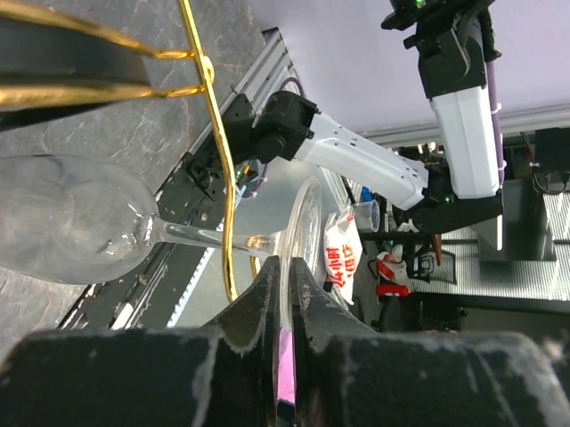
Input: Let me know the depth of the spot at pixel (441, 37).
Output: 30.8 centimeters
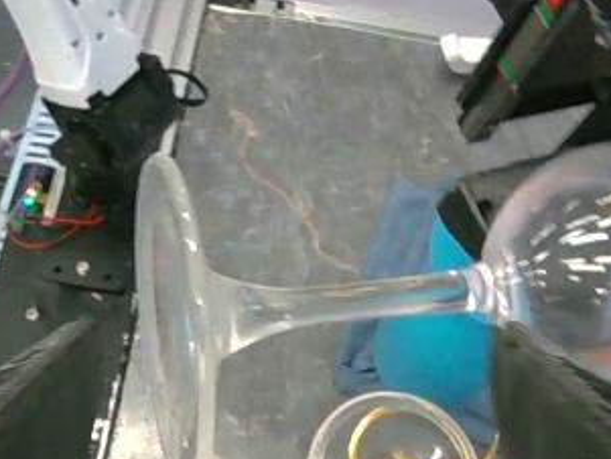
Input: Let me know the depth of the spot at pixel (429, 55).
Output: 80.6 centimeters
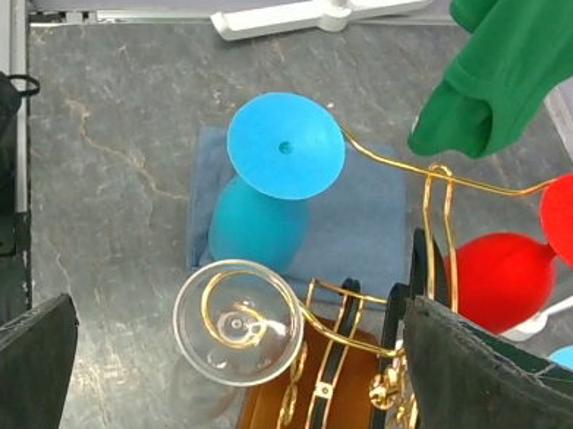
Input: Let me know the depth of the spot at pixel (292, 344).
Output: 29.9 centimeters
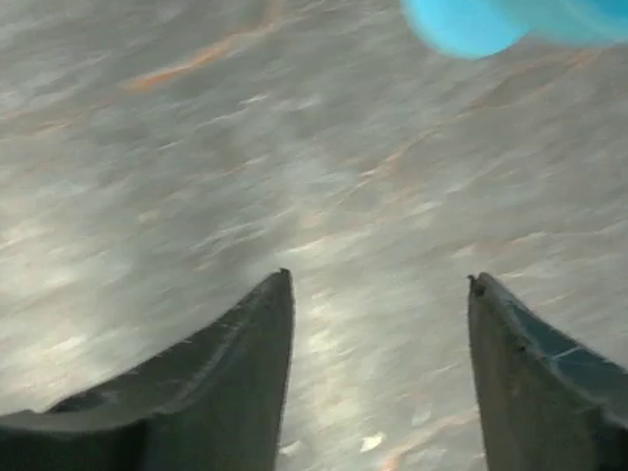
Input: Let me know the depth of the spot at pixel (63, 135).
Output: 31.3 centimeters
